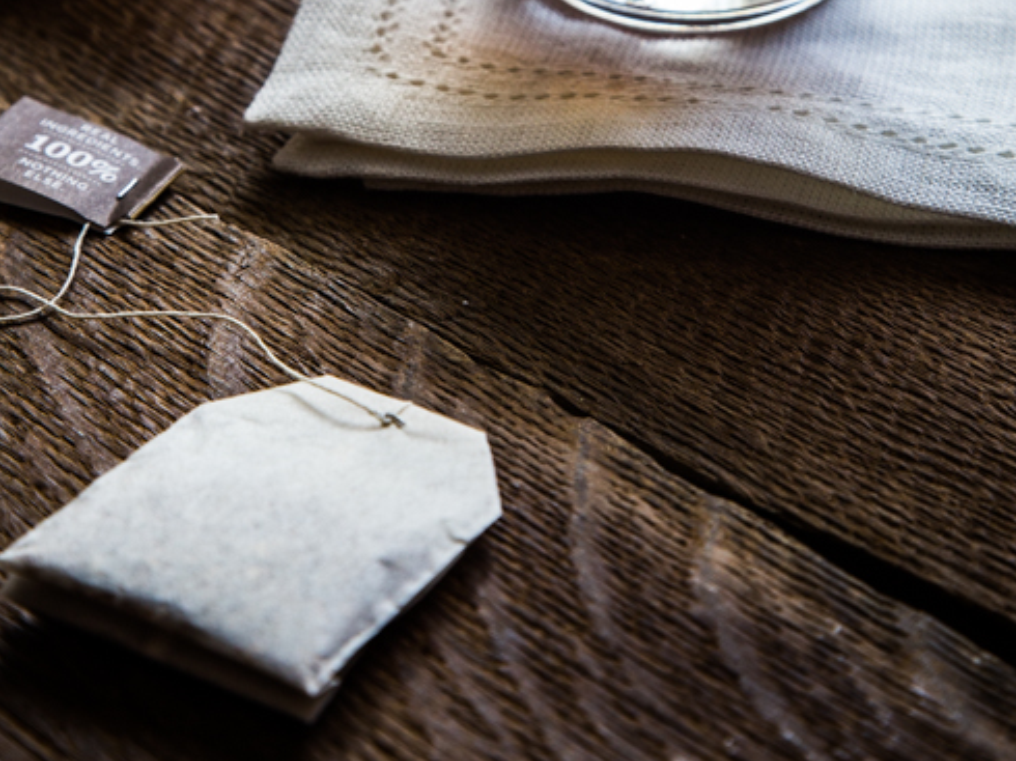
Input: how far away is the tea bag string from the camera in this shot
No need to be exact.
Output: 31 centimetres
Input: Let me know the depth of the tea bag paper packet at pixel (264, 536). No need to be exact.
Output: 28 centimetres
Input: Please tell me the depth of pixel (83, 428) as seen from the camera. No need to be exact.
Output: 30 centimetres
